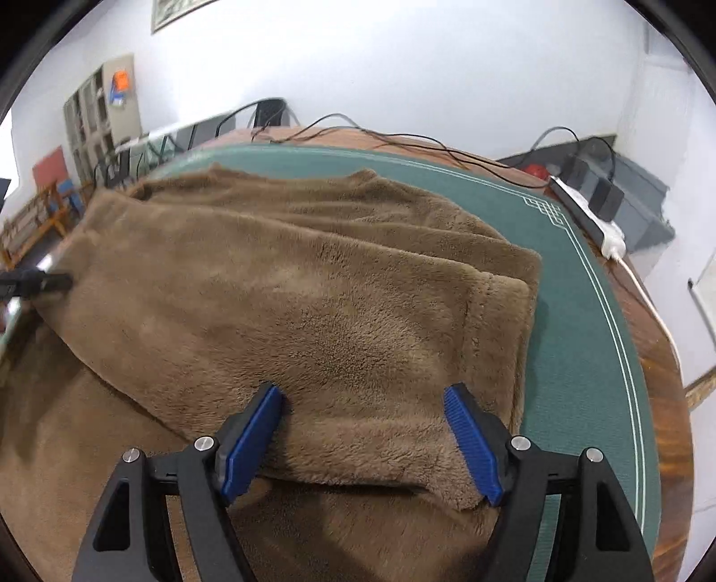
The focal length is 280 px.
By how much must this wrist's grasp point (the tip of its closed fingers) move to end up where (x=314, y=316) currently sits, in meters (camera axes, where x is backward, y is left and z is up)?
(-0.012, 0.025, 0.037)

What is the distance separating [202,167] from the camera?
361 mm

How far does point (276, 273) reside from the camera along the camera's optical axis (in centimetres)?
16.2

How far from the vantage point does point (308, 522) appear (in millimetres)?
93

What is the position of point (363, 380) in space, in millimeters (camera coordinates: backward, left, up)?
(-124, -1, -29)

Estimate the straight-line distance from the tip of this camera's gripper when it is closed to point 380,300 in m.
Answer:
0.051

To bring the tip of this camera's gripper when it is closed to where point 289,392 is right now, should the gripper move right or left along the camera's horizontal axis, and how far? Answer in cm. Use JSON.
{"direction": "left", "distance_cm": 3.4}

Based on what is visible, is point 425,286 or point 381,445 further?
point 425,286

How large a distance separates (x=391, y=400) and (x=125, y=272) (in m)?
0.228

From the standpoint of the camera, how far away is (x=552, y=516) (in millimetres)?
89

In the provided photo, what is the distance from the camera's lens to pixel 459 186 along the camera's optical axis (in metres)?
0.322

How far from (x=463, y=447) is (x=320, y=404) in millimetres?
64

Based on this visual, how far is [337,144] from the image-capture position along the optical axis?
1.374ft

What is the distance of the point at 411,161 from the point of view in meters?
0.370

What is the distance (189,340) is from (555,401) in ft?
0.729

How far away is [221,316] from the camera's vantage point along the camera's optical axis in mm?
144

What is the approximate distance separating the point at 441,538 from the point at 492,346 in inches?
3.83

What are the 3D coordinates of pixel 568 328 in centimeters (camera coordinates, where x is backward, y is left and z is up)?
(-17.3, -16.5, -0.9)

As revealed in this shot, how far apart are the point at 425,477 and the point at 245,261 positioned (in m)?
0.162

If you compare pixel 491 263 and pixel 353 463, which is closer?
pixel 353 463

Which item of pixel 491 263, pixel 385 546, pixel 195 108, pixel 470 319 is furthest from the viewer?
pixel 195 108

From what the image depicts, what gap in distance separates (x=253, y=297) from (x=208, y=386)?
57 mm

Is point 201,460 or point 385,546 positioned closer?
point 201,460

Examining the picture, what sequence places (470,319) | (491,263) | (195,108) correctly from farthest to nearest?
(195,108) > (491,263) > (470,319)

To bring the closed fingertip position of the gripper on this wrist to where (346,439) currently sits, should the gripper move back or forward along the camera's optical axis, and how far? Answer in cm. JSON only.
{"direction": "back", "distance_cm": 2.3}

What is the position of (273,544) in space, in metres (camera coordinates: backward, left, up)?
(-0.084, 0.037, -0.098)

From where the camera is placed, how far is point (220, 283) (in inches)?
6.23
